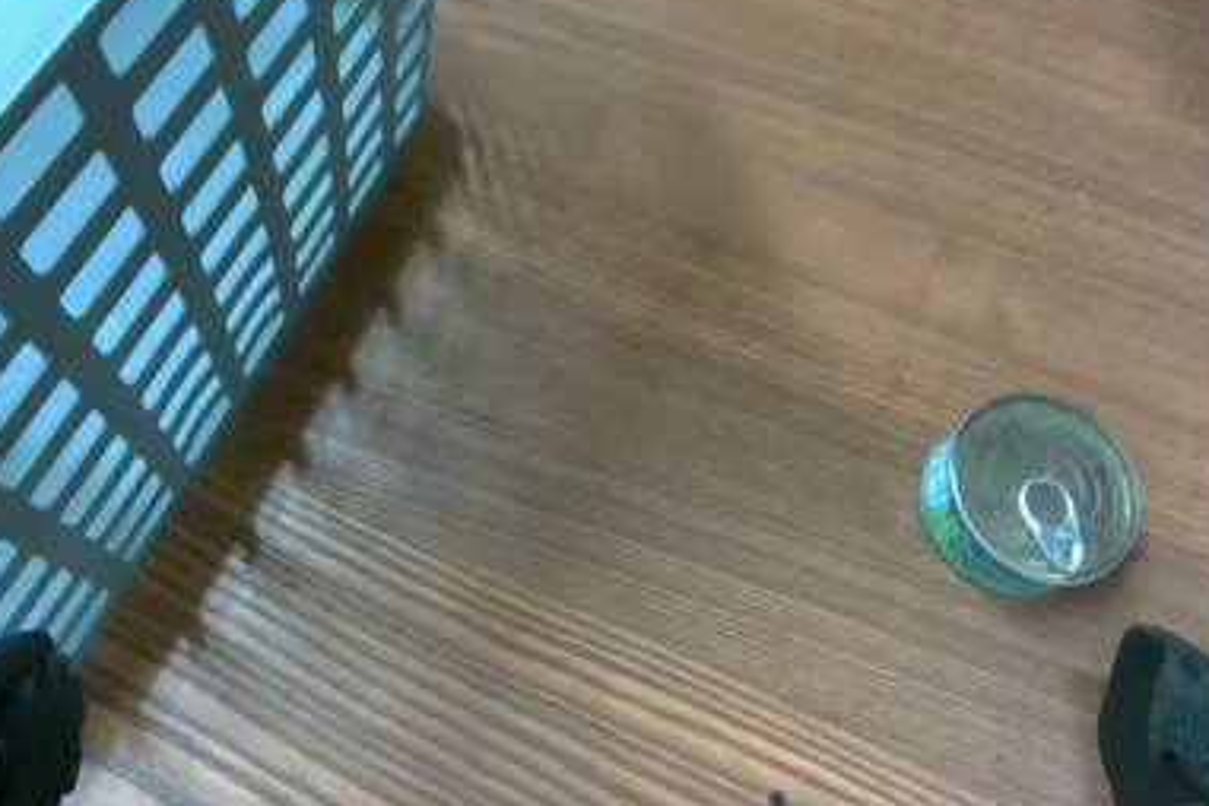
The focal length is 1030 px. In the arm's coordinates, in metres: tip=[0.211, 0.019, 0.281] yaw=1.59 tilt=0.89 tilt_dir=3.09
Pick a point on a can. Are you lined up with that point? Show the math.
Can: pixel (1029, 483)
Going straight down, the gripper lands at: (511, 769)
Offset right in the image ≈ 0.192 m
Offset up in the image ≈ 0.100 m
Image right, in the arm's axes = (cos(yaw), sin(yaw)) = (cos(1.59), sin(1.59)) = (-0.019, 1.000)
Image up, in the arm's axes = (-sin(yaw), cos(yaw)) = (-1.000, -0.019)
Move = offset right × image right + offset up × image up = 0.192 × (-0.019, 1.000) + 0.100 × (-1.000, -0.019) = (-0.104, 0.190) m
Target = tip + move = (0.211, 0.019) + (-0.104, 0.190) = (0.107, 0.209) m
Length of the move = √((-0.104)² + 0.190²) = 0.217 m
Lined up (within 0.02 m)? 0.217 ≥ 0.02, so no
